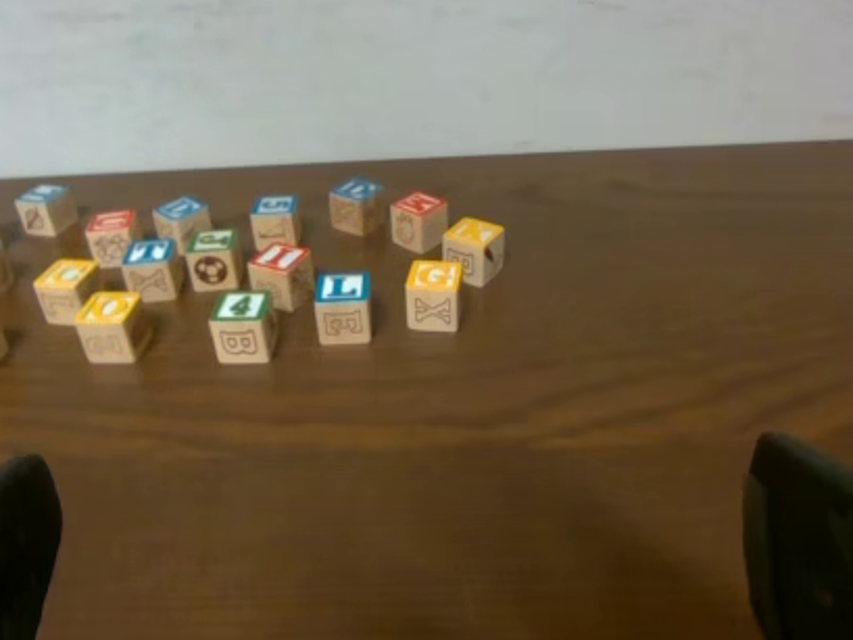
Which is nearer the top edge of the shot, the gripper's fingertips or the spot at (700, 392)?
the spot at (700, 392)
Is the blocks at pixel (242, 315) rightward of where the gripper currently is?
no
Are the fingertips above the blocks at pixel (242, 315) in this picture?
no
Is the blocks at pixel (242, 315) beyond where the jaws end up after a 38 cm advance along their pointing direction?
no
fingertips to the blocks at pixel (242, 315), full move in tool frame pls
left 8.1 cm, down 11.1 cm, forward 25.5 cm
